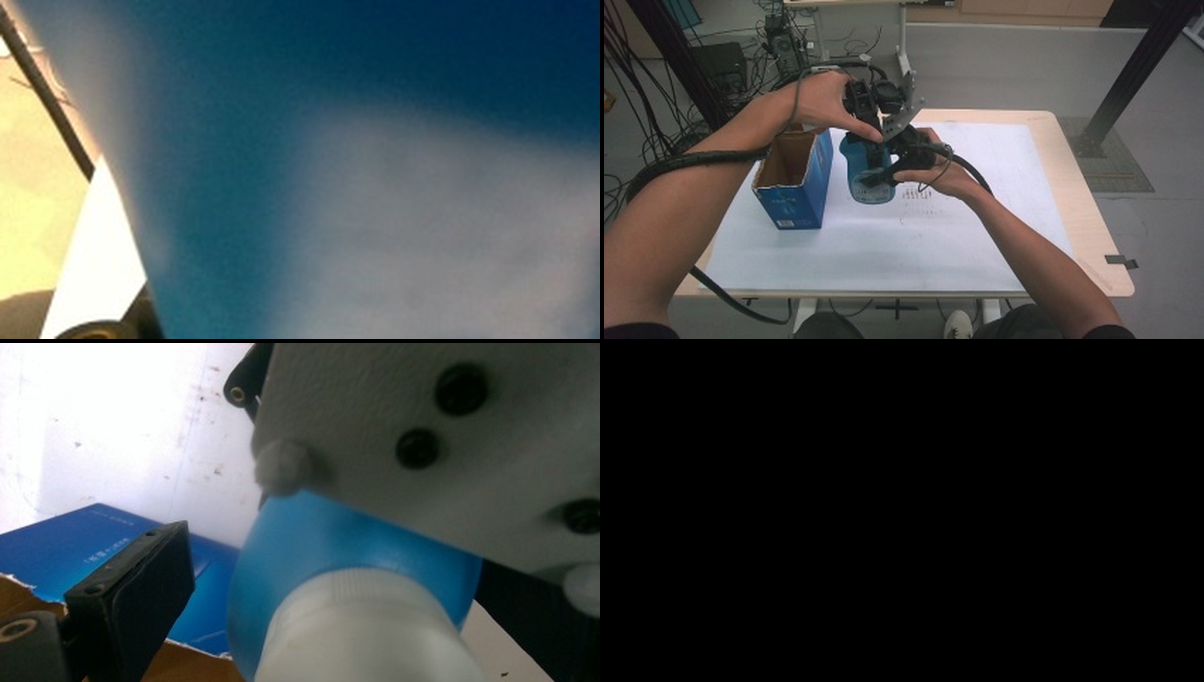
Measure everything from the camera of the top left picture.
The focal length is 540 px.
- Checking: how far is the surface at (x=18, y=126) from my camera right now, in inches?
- 55.5 inches or so.
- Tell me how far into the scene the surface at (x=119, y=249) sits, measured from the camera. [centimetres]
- Its depth is about 32.2 centimetres.
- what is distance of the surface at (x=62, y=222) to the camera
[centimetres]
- That's 120.3 centimetres.
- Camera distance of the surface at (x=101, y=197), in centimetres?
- The surface at (x=101, y=197) sits about 35.2 centimetres away.
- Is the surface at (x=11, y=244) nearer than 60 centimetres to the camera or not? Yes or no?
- no
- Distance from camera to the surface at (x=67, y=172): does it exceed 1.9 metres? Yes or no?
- no
